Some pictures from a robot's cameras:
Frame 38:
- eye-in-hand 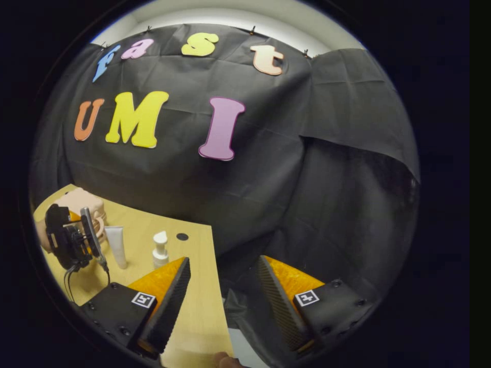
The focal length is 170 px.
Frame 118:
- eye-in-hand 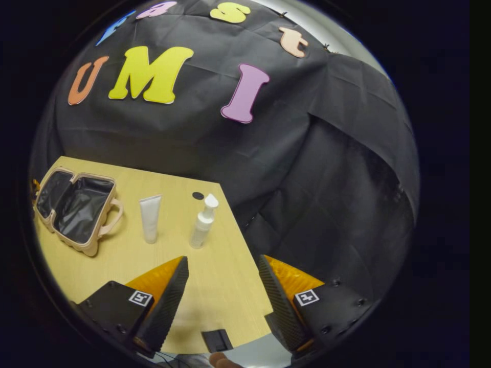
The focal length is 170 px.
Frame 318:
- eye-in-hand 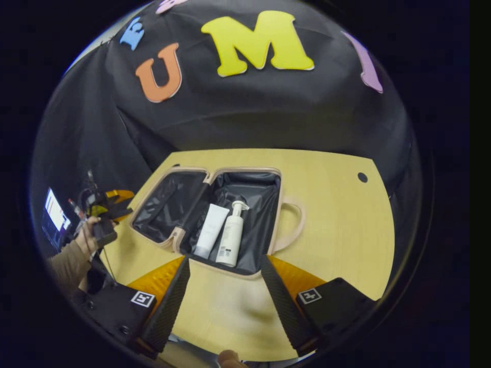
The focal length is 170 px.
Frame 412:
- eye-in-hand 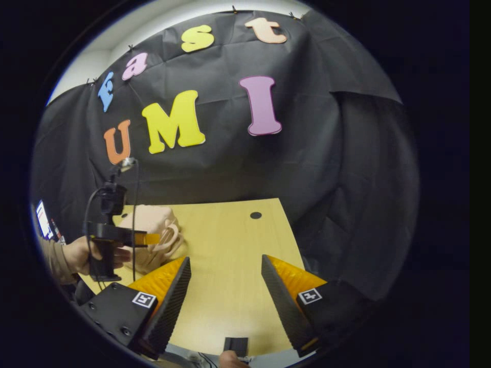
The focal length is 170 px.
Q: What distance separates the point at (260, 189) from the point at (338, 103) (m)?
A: 0.694 m.
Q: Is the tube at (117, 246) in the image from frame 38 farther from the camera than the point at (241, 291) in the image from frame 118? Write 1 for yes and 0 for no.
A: 0
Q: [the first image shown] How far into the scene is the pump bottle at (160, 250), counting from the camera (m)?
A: 0.331 m.
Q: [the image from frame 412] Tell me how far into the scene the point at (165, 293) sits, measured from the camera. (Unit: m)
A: 0.079 m.
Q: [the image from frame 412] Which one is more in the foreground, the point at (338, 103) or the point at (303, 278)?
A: The point at (303, 278).
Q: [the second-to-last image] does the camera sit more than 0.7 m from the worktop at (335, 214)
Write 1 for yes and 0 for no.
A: 0
